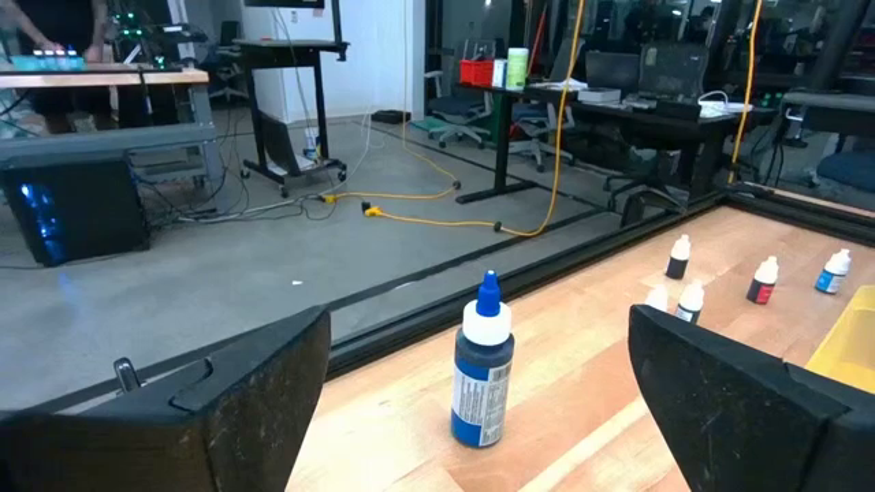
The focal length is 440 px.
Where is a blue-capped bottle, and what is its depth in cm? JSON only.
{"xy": [484, 339], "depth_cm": 24.4}
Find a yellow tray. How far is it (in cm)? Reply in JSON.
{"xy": [849, 353], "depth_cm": 30.6}
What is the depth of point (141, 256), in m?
2.16
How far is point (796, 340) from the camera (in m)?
0.39
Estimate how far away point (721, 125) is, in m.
1.89
